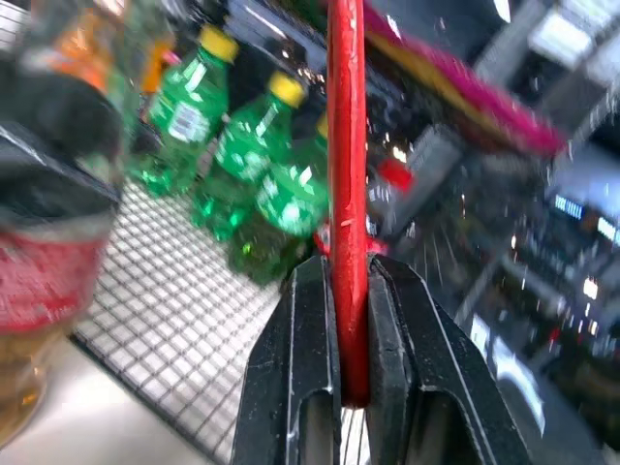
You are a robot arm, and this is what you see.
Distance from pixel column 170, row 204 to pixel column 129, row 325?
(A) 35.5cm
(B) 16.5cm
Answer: (B)
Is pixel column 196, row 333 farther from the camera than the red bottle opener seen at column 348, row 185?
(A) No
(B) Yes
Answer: (B)
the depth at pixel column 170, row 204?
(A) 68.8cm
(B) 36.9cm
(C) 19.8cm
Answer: (B)
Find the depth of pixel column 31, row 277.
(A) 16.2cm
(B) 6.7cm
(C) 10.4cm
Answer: (C)
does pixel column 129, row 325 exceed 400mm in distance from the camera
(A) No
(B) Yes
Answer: (A)
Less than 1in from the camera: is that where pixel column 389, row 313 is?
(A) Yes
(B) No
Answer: (B)
